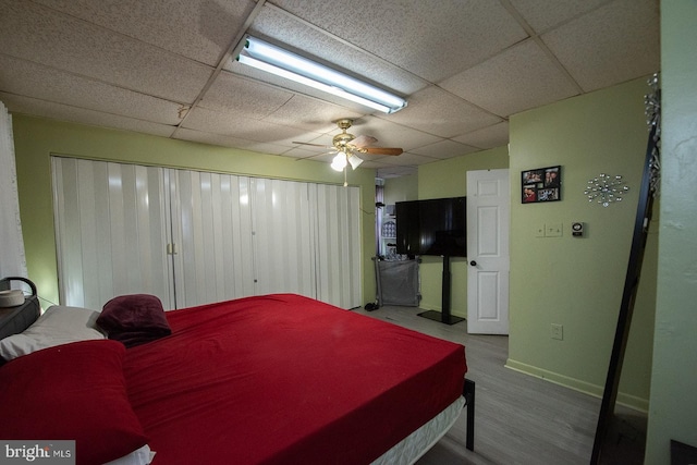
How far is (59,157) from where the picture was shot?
2.45m

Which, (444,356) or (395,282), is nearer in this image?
(444,356)

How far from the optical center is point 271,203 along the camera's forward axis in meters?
3.72

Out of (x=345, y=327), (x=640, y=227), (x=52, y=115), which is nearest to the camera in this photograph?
(x=640, y=227)

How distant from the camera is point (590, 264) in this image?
85.0 inches

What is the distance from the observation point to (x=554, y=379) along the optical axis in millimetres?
2330

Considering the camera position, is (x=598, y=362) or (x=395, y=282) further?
(x=395, y=282)

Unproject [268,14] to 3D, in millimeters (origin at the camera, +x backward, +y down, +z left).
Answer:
(-1273, -1019, 374)

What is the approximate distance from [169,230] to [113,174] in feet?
2.35

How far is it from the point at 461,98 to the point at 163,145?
9.70 feet

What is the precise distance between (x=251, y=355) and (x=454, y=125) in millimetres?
2649

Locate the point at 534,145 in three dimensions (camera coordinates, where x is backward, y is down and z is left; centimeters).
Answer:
(-239, -77, -163)

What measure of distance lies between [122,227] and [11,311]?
1.48 meters

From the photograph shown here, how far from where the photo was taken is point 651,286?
1.87 metres

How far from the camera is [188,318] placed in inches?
85.2

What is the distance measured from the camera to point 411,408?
49.6 inches

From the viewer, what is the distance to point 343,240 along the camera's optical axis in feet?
14.6

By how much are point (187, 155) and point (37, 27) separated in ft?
5.80

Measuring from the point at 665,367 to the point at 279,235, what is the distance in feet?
11.6

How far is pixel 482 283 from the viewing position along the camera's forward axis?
3.39 metres

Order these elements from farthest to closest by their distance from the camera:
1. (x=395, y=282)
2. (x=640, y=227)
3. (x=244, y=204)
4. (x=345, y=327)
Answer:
1. (x=395, y=282)
2. (x=244, y=204)
3. (x=345, y=327)
4. (x=640, y=227)

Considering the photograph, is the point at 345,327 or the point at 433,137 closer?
the point at 345,327

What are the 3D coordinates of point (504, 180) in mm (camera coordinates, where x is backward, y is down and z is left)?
(-3293, -632, -1891)
